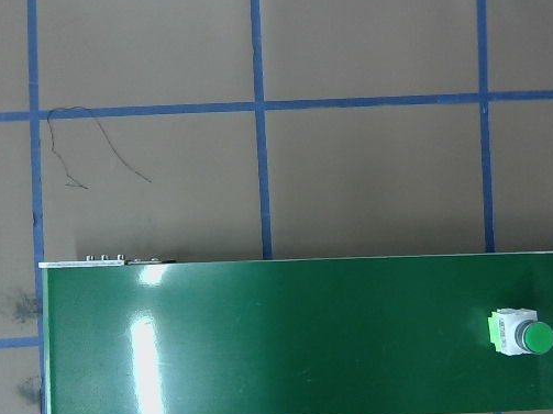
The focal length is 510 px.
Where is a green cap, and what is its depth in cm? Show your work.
Position in the image: (538, 335)
Edges: (527, 326), (549, 348)
Span in pixels = √((549 - 527)² + (348 - 326)²) = 31 px
Real span ≈ 2.6 cm
Depth = focal length × real span / span in pixels = 510 × 2.6 / 31 = 42.8 cm
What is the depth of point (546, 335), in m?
0.428
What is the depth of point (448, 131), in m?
0.551
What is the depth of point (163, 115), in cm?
54.4
